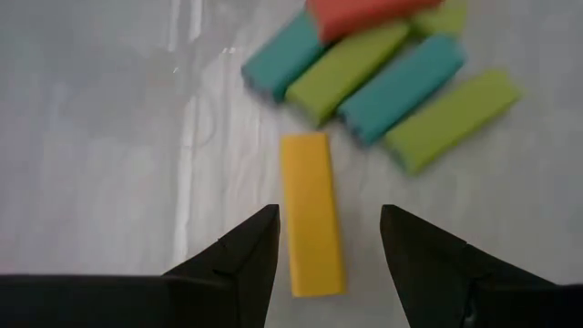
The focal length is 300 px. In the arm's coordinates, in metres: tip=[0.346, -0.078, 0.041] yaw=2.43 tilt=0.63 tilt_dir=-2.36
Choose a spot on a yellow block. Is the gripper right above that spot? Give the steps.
Yellow block: at (311, 214)
Going straight down, the gripper lands at: (314, 223)
Gap right in the image ≈ 0.000 m
Gap up in the image ≈ 0.004 m
Image right, in the arm's axes = (cos(yaw), sin(yaw)) = (cos(2.43), sin(2.43)) = (-0.757, 0.653)
Image up, in the arm's axes = (-sin(yaw), cos(yaw)) = (-0.653, -0.757)
Move = gap right * image right + gap up * image up = 0.000 * (-0.757, 0.653) + 0.004 * (-0.653, -0.757) = (-0.003, -0.003) m
Goal = tip + move = (0.346, -0.078) + (-0.003, -0.003) = (0.343, -0.081) m
Length of the move = sqrt((-0.003)^2 + (-0.003)^2) = 0.004 m
Lined up (within 0.02 m)? 0.004 < 0.02, so yes
